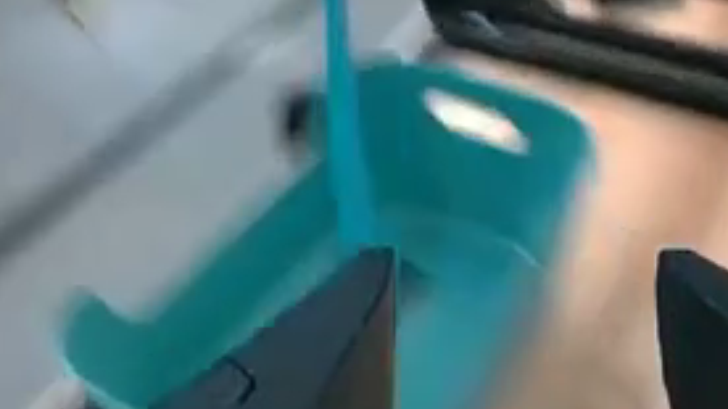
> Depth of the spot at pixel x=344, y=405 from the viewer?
76 millimetres
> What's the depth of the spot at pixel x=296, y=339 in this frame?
80 millimetres
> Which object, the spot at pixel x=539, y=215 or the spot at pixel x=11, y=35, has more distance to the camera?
the spot at pixel x=11, y=35
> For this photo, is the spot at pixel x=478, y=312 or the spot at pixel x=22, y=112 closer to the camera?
the spot at pixel x=478, y=312
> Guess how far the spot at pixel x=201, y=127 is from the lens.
2074 millimetres
